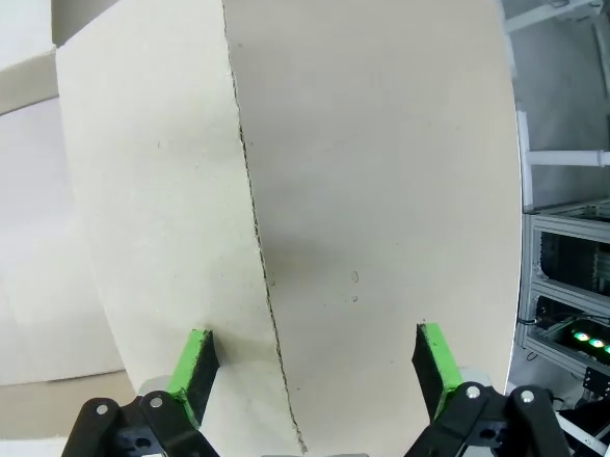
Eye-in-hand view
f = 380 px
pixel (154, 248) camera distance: 13.9 centimeters
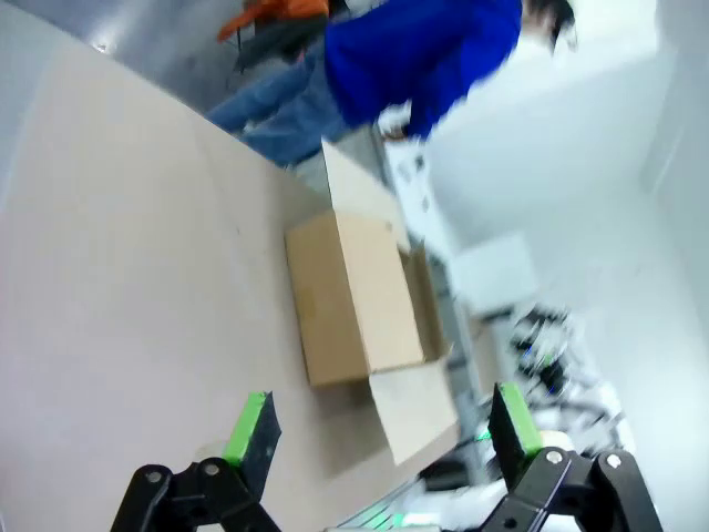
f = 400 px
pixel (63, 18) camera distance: 119.5 centimeters
